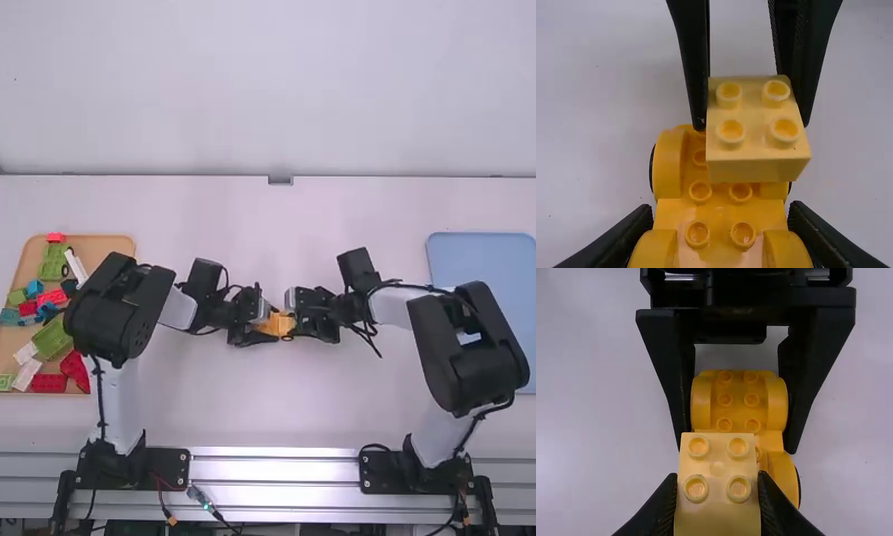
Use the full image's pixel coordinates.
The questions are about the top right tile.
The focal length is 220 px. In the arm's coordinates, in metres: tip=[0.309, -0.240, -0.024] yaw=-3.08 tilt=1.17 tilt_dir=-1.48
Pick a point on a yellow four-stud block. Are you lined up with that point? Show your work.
Yellow four-stud block: pixel (758, 119)
Going straight down, the gripper lands at: (720, 215)
Gap right in the image ≈ 0.016 m
Gap up in the image ≈ 0.017 m
Image right, in the arm's axes = (cos(yaw), sin(yaw)) = (cos(-3.08), sin(-3.08)) = (-0.998, -0.062)
Image up, in the arm's axes = (-sin(yaw), cos(yaw)) = (0.062, -0.998)
Move = gap right × image right + gap up × image up = 0.016 × (-0.998, -0.062) + 0.017 × (0.062, -0.998) = (-0.015, -0.018) m
Goal = tip + move = (0.309, -0.240) + (-0.015, -0.018) = (0.294, -0.258) m
Length of the move = √((-0.015)² + (-0.018)²) = 0.023 m
Lined up (within 0.02 m)? 0.023 ≥ 0.02, so no
